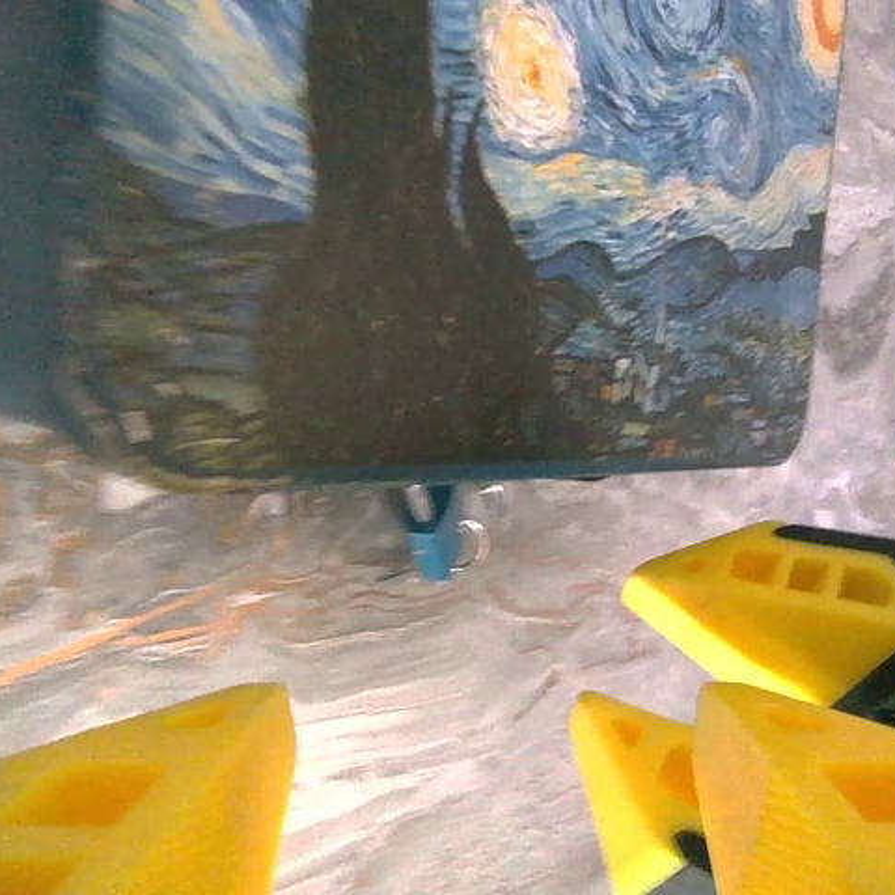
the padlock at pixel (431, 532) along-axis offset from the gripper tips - 7.9 centimetres
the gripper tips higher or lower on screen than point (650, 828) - higher
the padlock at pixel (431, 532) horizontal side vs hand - left
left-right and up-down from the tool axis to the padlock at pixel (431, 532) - left: 1.4 centimetres, down: 2.1 centimetres
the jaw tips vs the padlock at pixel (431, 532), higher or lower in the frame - lower
